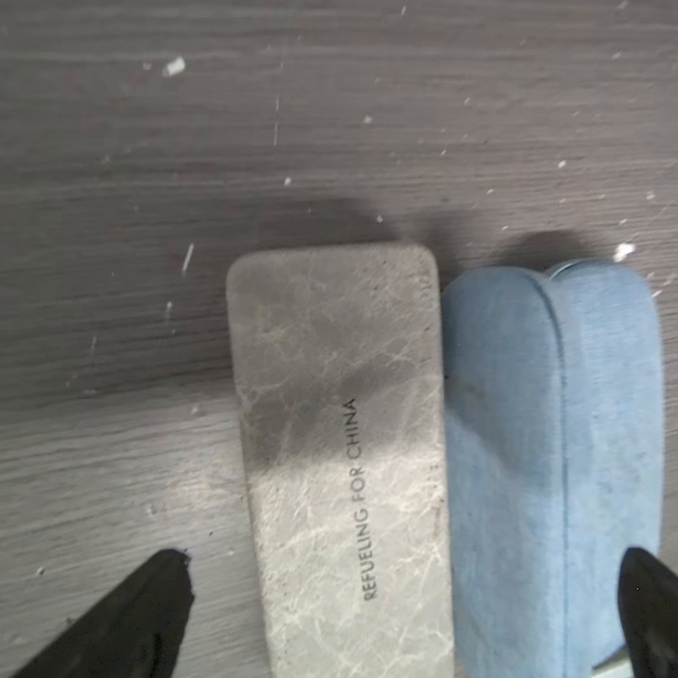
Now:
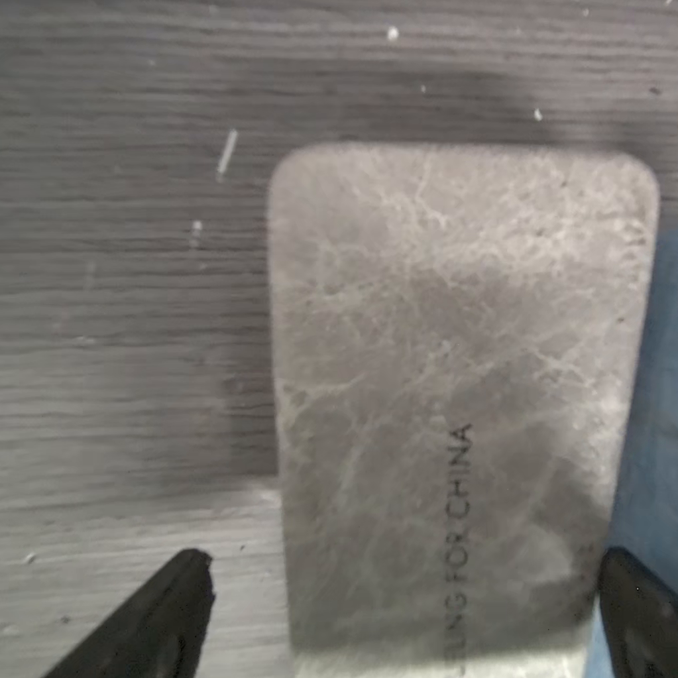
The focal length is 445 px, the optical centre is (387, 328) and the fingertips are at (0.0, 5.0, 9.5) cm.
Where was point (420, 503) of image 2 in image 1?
[330, 452]
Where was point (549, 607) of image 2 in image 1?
[419, 510]
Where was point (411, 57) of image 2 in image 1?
[299, 193]
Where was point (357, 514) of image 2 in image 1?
[293, 464]
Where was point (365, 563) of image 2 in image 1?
[301, 496]
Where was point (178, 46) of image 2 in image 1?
[153, 197]
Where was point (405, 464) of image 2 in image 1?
[319, 427]
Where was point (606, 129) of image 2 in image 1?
[421, 223]
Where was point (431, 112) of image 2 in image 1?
[315, 222]
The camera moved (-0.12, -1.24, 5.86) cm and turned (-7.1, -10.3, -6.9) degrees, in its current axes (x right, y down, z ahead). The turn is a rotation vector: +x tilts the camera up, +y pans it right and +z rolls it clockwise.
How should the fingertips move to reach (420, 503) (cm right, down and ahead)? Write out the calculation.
Match in image 1: (330, 452)
Lens distortion: small
Without the rotation = (330, 452) rotated by (7.1, 10.3, 6.9) degrees = (400, 391)
Shift in y = 391 - 503 = -112 px
Pixels from centre = 391 - 328 = 63 px
Depth = (focal length * move down - pixels from centre * move ahead) / shift = (445 * (-1.24) - 63 * 5.86) / (-112) = (-551.8 - 369.18) / (-112) = -920.98 / (-112) = 8.2 cm
Right of the camera: about 0.6 cm
Down from the camera: about 3.0 cm
Offset = (right, down, depth) - fingertips = (0.6, 3.0, 8.2) - (0.0, 5.0, 9.5) = (0.6, -2.0, -1.3) cm
Between the fingers? no
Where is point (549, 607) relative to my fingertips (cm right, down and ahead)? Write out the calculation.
Match in image 1: (419, 510)
Lens distortion: small
Without the rotation = (419, 510) rotated by (7.1, 10.3, 6.9) degrees = (479, 459)
Shift in y = 459 - 607 = -148 px
Pixels from centre = 459 - 328 = 131 px
Depth = (focal length * move down - pixels from centre * move ahead) / shift = (445 * (-1.24) - 131 * 5.86) / (-148) = (-551.8 - 767.66) / (-148) = -1319.46 / (-148) = 8.9 cm
Right of the camera: about 3.2 cm
Down from the camera: about 5.2 cm
Offset = (right, down, depth) - fingertips = (3.2, 5.2, 8.9) - (0.0, 5.0, 9.5) = (3.2, 0.2, -0.6) cm
Between the fingers? maybe
